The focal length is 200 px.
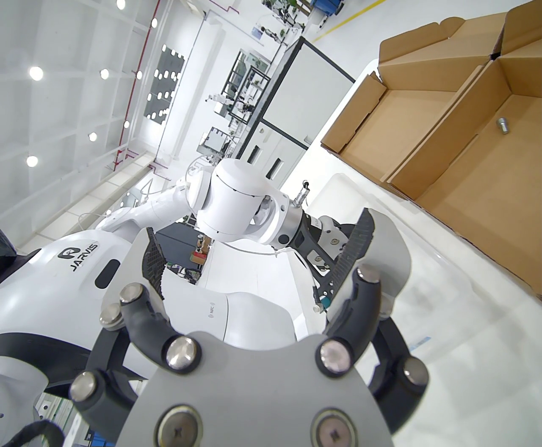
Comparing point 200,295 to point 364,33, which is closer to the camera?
point 200,295

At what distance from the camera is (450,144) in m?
0.278

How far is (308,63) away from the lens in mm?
863

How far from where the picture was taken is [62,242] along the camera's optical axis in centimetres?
39.2

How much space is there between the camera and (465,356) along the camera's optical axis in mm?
195

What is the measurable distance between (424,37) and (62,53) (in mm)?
5610

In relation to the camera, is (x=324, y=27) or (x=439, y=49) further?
(x=324, y=27)

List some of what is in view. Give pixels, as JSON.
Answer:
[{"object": "bolt", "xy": [502, 125]}]

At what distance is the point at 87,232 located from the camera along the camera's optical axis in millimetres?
436

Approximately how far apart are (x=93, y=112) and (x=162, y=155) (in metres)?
1.960

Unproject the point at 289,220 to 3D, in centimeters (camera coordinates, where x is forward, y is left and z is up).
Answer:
(26.4, -3.8, -0.5)

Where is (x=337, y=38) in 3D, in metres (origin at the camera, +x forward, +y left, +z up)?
(3.141, -1.295, 2.929)

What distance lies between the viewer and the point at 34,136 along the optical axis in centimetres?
366.1

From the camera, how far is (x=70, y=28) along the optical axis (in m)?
3.279

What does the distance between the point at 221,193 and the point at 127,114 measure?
721.2 cm

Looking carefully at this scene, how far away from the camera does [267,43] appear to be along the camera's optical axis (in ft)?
16.736

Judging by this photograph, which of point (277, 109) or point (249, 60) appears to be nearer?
point (277, 109)

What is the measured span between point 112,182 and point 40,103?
103.02 inches
